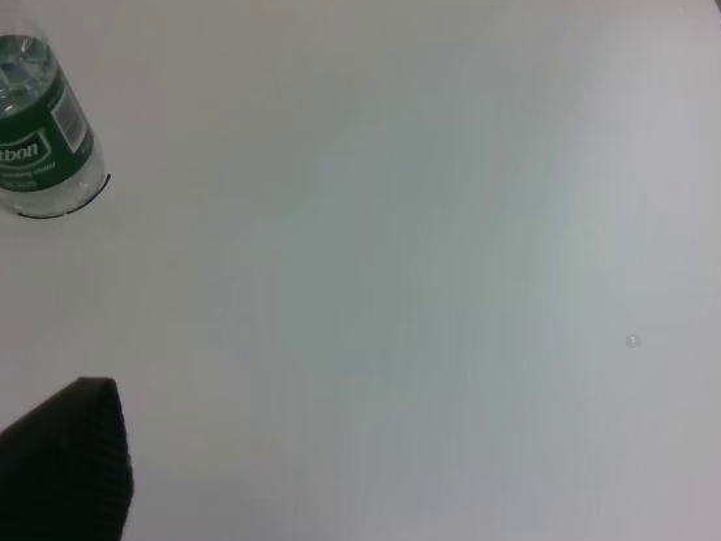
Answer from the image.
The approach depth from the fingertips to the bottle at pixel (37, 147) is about 28 cm.
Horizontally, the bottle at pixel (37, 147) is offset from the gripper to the left.
